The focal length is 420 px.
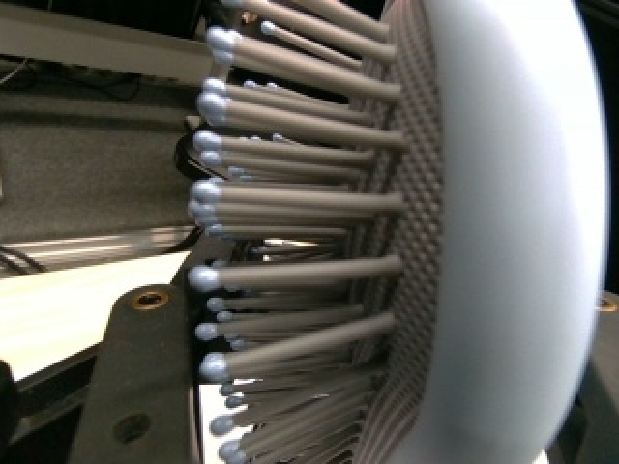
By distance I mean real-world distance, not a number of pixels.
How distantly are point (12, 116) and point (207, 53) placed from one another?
2.315 feet

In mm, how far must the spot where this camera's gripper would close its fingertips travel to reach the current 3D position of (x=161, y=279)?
339

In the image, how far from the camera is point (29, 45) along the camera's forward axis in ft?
4.23

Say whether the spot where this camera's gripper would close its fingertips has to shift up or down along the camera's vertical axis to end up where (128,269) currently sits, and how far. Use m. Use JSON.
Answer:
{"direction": "down", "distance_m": 0.034}

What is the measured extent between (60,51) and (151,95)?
1.922 ft

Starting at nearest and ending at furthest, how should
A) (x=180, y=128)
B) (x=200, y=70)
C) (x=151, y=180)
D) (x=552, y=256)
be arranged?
(x=552, y=256) < (x=151, y=180) < (x=200, y=70) < (x=180, y=128)

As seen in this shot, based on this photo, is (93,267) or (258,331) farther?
(93,267)

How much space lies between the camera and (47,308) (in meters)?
0.34

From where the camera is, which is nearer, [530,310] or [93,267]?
[530,310]

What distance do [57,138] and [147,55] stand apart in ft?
1.40

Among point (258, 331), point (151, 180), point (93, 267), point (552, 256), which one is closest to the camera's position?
point (552, 256)

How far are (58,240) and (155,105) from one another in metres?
0.92

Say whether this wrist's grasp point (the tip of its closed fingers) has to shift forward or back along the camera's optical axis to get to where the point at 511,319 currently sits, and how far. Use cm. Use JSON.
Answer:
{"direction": "back", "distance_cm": 6.1}

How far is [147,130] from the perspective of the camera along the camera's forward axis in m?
1.71

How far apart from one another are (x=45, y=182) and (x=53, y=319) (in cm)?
115.2

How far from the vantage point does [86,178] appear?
1378 mm

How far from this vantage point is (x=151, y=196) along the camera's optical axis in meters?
1.43

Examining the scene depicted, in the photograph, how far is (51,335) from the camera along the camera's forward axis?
33.0 cm

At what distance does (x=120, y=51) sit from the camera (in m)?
1.43

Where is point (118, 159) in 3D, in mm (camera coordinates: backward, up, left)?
(-1507, 258, 674)

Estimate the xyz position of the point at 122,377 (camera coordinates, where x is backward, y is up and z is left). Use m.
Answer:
(-0.063, -0.022, 0.028)

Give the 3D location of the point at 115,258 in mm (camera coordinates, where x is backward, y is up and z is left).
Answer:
(-1195, -73, 545)

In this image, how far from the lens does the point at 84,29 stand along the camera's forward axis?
4.367 feet

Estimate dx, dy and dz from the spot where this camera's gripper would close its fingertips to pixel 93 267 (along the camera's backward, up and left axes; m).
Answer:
(-0.281, -0.031, 0.212)

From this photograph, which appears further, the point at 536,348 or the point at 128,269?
the point at 128,269

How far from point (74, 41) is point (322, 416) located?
159.6 centimetres

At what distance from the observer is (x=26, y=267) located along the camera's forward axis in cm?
106.7
